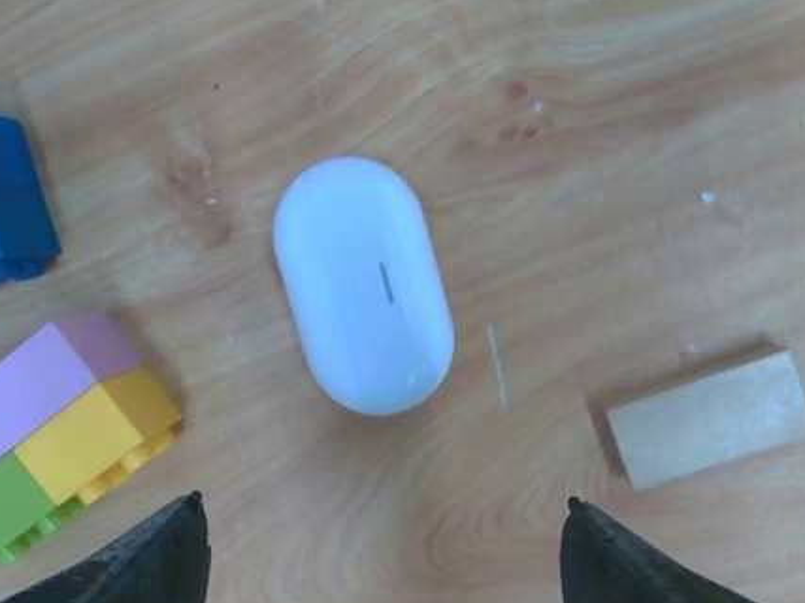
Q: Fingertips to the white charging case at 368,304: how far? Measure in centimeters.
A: 7.2cm.
